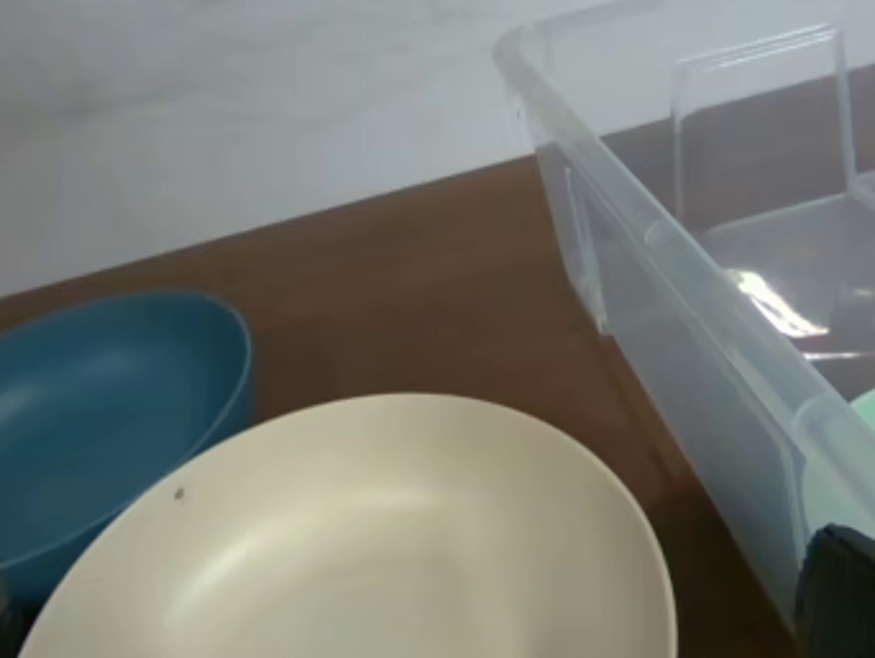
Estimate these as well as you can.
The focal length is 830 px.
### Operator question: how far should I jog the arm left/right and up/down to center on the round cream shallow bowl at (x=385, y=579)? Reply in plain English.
Getting the TCP in line with the round cream shallow bowl at (x=385, y=579) takes 0.010 m to the left and 0.165 m down.

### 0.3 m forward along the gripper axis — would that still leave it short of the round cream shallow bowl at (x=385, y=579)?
no

